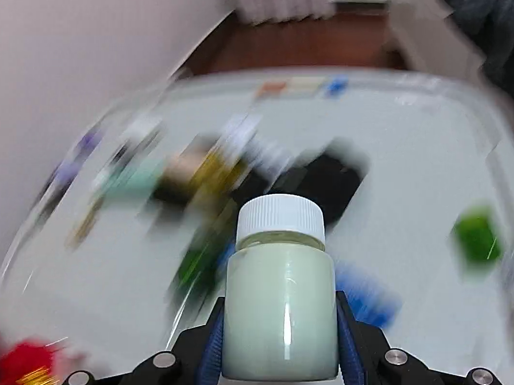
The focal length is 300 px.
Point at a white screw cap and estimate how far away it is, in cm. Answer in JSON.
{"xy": [281, 217], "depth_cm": 10.4}
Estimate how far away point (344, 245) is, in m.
0.237
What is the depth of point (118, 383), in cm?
6.6
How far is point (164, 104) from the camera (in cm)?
41.5
